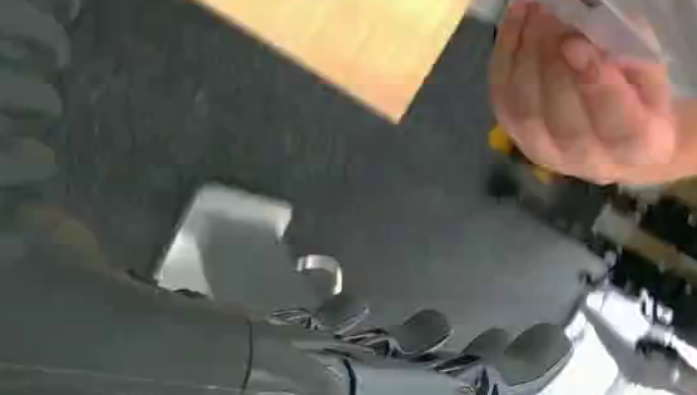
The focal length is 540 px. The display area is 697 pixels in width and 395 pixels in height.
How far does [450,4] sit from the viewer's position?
0.472m

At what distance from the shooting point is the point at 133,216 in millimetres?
1261

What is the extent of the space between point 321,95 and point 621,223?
114.2 centimetres

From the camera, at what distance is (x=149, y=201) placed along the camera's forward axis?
1.265 metres

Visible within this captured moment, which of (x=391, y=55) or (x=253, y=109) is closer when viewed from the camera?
(x=391, y=55)

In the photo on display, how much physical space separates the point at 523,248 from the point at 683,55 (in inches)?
70.96

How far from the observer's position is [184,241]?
131.3cm

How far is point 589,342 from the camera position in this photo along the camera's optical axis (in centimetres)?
372.0

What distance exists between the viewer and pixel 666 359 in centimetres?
153.8

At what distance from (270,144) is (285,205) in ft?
0.578

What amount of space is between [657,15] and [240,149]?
0.928 metres

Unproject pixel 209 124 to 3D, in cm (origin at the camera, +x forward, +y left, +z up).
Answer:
(125.4, 30.3, 16.1)

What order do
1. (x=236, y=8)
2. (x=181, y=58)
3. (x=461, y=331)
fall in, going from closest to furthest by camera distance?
(x=236, y=8) → (x=181, y=58) → (x=461, y=331)

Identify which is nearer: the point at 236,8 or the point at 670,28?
the point at 236,8

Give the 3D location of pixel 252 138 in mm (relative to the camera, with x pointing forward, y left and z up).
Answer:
(1331, 223, 140)

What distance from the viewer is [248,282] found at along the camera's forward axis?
116.4cm

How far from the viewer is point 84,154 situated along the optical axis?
1.139 meters

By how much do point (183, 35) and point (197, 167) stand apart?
0.985 feet

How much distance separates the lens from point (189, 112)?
1212 millimetres

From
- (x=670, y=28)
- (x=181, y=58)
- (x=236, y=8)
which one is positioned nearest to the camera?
(x=236, y=8)

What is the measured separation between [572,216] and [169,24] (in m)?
1.453

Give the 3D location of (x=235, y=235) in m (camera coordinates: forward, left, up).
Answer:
(1.310, 0.261, -0.089)

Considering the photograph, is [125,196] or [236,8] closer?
[236,8]
